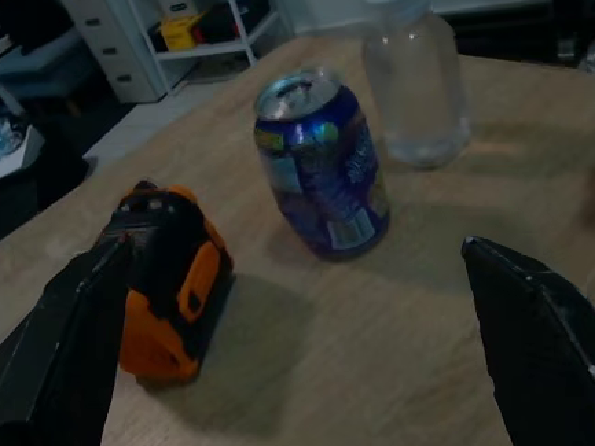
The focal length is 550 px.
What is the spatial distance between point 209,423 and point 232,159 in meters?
0.231

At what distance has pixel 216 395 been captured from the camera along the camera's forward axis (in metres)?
0.270

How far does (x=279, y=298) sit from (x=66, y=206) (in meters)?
0.259

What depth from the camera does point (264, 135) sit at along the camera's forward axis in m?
0.276

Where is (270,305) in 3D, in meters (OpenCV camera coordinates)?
(-0.016, 0.045, 0.305)

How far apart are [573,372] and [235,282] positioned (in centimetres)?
26.3

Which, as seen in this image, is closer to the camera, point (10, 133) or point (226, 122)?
point (226, 122)

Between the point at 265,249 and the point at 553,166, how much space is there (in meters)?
0.174

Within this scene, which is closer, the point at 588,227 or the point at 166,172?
the point at 588,227

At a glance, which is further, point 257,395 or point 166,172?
point 166,172

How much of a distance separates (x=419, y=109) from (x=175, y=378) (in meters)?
0.210

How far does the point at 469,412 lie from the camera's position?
0.747ft

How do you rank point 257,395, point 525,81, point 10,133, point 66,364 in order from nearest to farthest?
point 66,364
point 257,395
point 525,81
point 10,133

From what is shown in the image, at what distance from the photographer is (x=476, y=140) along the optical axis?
360mm

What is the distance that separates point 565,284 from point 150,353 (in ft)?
0.726

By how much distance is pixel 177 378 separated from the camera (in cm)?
28.6

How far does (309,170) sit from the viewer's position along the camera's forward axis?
278 millimetres

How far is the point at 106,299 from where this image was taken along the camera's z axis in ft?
0.291

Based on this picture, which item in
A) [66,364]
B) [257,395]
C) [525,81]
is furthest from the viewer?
[525,81]

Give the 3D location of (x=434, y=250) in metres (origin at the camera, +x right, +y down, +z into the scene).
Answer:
(0.073, 0.014, 0.299)

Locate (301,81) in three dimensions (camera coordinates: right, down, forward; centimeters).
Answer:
(0.2, -7.5, 28.6)

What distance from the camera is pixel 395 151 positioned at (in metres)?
0.370

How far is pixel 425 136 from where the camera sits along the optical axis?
0.346 m
